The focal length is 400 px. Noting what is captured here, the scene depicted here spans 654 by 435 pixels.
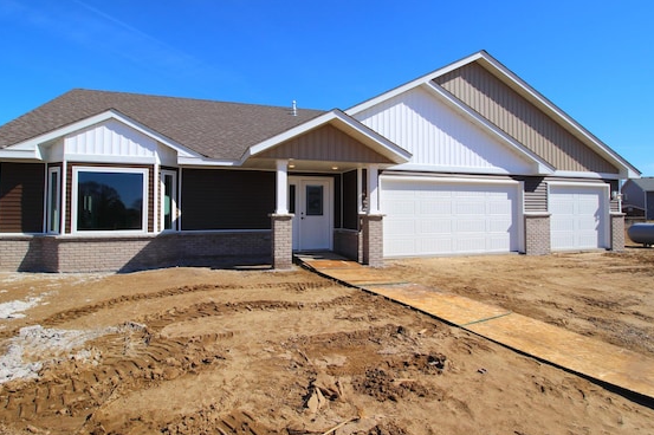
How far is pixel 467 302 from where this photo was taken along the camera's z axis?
7119mm

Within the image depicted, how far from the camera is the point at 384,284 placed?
27.8 ft

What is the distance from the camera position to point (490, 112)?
50.5 feet

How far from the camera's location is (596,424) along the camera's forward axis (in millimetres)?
3374

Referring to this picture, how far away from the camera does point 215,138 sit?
1250 cm

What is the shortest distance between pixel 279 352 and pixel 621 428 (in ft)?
10.7

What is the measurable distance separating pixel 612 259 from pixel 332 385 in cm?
1357

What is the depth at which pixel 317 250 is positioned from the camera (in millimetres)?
13163

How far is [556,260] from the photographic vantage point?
512 inches

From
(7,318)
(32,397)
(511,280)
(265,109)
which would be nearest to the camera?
(32,397)

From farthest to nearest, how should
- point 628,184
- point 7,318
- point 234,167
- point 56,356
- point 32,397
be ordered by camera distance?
point 628,184
point 234,167
point 7,318
point 56,356
point 32,397

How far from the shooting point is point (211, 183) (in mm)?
11758

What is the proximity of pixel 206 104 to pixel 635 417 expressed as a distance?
640 inches

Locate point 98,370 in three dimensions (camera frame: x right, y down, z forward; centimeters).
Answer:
(-243, 163, 420)

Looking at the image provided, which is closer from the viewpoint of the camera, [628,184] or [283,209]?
[283,209]

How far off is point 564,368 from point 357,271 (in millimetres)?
5896

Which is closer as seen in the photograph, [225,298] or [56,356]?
[56,356]

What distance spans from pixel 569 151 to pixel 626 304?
10158 millimetres

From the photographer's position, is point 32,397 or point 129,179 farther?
point 129,179

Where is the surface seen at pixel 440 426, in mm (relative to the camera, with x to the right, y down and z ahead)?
(921, 1697, 3291)

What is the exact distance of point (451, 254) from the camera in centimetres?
1325

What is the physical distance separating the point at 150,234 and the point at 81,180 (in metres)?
2.17

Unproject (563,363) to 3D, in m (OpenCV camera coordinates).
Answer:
(2.60, 1.61, 4.47)
